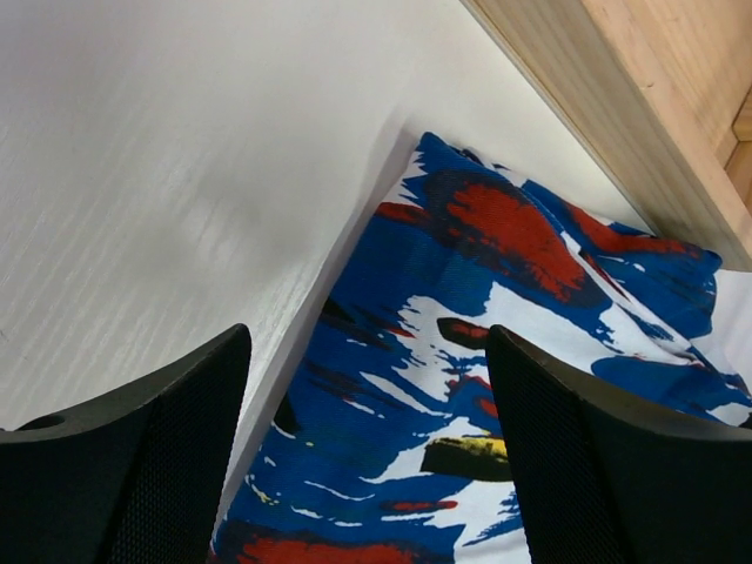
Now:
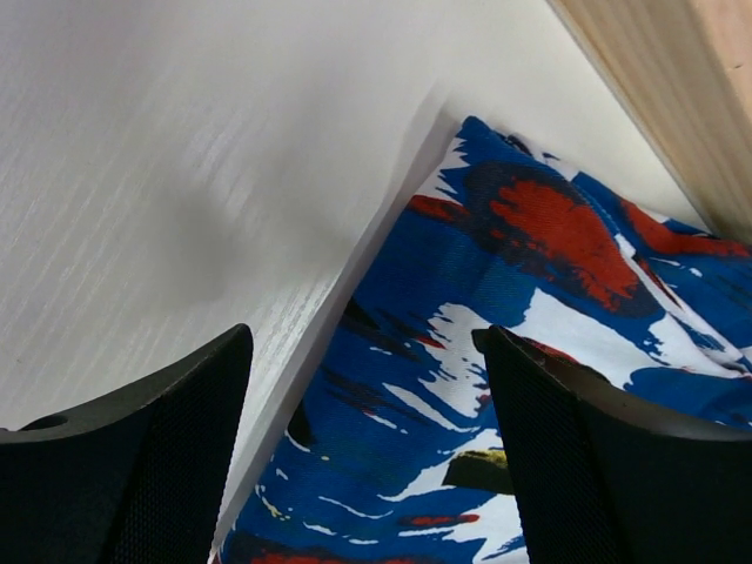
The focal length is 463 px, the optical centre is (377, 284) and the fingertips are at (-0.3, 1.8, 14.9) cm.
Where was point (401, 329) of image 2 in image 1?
[375, 321]
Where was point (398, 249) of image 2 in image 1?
[369, 250]
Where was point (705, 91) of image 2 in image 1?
[628, 107]
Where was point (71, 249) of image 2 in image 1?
[75, 255]
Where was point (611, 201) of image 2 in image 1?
[557, 204]
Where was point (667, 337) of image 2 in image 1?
[617, 326]
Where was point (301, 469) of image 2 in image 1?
[287, 455]
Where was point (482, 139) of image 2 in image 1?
[437, 151]
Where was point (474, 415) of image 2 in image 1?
[444, 399]
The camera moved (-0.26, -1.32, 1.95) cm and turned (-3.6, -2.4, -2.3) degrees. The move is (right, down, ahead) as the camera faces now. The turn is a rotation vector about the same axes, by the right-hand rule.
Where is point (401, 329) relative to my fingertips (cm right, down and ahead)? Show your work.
Same point in image 1: (375, 321)
Lens distortion: small
With the camera's turn undone = (375, 321) rotated by (3.6, 2.4, 2.3) degrees = (393, 292)
Parallax in y = 292 - 329 = -37 px
Pixels from centre = 292 - 284 = 8 px
Depth = (focal length * move down - pixels from centre * move ahead) / parallax = (463 * (-1.32) - 8 * 1.95) / (-37) = (-611.16 - 15.6) / (-37) = -626.76 / (-37) = 16.9 cm
Right of the camera = (x - centre x) * depth / focal length = (401 - 377) * 16.9 / 463 = 0.9 cm
Down from the camera = (y - centre y) * depth / focal length = (329 - 284) * 16.9 / 463 = 1.6 cm
Offset = (right, down, depth) - fingertips = (0.9, 1.6, 16.9) - (-0.3, 1.8, 14.9) = (1.2, -0.2, 2.0) cm
Between the fingers? maybe
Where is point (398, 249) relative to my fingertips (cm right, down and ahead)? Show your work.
Same point in image 1: (369, 250)
Lens distortion: small
With the camera's turn undone = (369, 250) rotated by (3.6, 2.4, 2.3) degrees = (390, 221)
Parallax in y = 221 - 249 = -28 px
Pixels from centre = 221 - 284 = -63 px
Depth = (focal length * move down - pixels from centre * move ahead) / parallax = (463 * (-1.32) - (-63) * 1.95) / (-28) = (-611.16 - (-122.85)) / (-28) = -488.31 / (-28) = 17.4 cm
Right of the camera = (x - centre x) * depth / focal length = (398 - 377) * 17.4 / 463 = 0.8 cm
Down from the camera = (y - centre y) * depth / focal length = (249 - 284) * 17.4 / 463 = -1.3 cm
Offset = (right, down, depth) - fingertips = (0.8, -1.3, 17.4) - (-0.3, 1.8, 14.9) = (1.1, -3.1, 2.5) cm
Between the fingers? no
